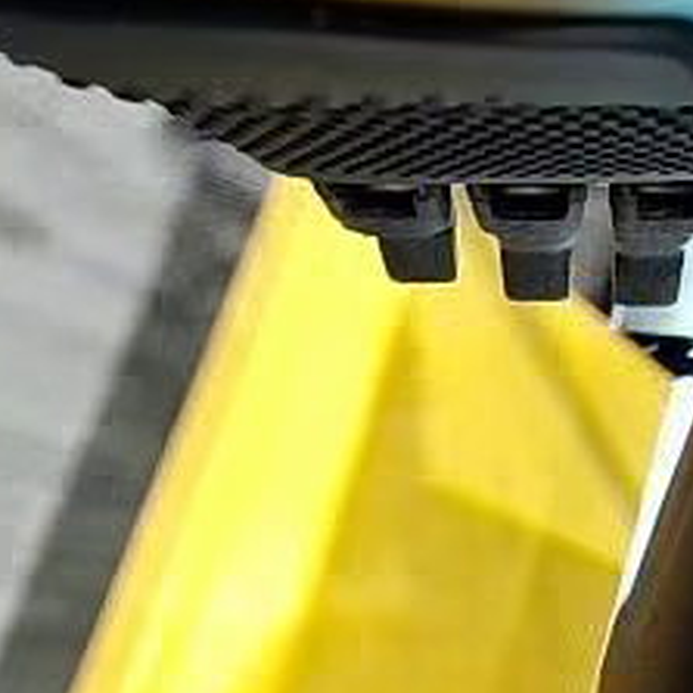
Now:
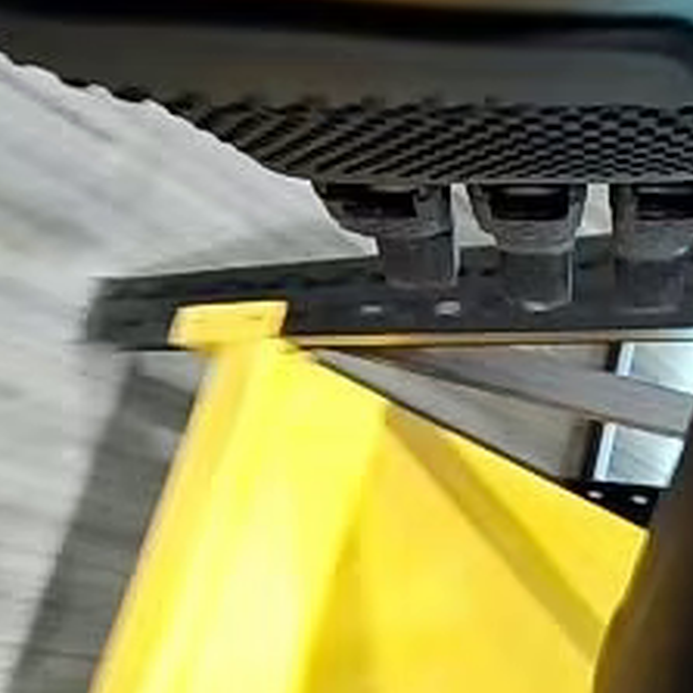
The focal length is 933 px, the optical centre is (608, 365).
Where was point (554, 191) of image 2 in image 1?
on the gripper
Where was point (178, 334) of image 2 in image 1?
hidden
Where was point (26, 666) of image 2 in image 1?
[105, 412]
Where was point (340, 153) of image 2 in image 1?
on the gripper
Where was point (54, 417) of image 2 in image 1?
[135, 191]
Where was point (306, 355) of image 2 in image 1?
hidden
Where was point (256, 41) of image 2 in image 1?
on the gripper
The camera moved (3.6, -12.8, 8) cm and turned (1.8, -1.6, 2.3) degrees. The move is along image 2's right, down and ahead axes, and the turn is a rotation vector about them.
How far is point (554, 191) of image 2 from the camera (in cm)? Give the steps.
Match in image 1: it moves with the camera, so can't triangulate
Depth by eye ≈ 14.4 cm
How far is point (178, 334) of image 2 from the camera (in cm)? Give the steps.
Match in image 1: hidden, so can't triangulate
Depth by eye ≈ 53.6 cm
